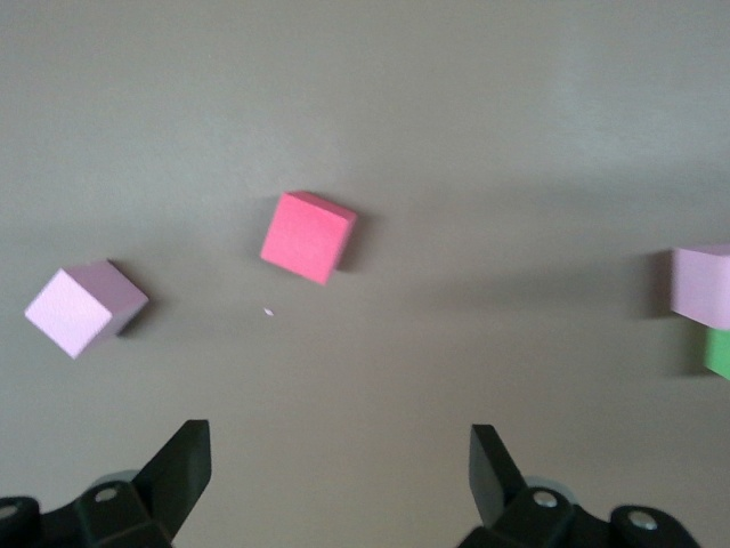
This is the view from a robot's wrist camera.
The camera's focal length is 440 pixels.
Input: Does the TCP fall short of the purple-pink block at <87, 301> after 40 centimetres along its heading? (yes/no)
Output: no
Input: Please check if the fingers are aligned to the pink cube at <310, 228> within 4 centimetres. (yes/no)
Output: no
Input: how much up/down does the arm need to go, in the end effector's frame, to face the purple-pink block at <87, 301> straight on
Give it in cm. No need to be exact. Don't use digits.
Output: up two centimetres
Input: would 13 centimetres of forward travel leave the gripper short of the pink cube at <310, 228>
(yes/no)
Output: yes
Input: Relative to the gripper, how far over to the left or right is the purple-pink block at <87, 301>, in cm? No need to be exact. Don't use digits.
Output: left twenty-four centimetres
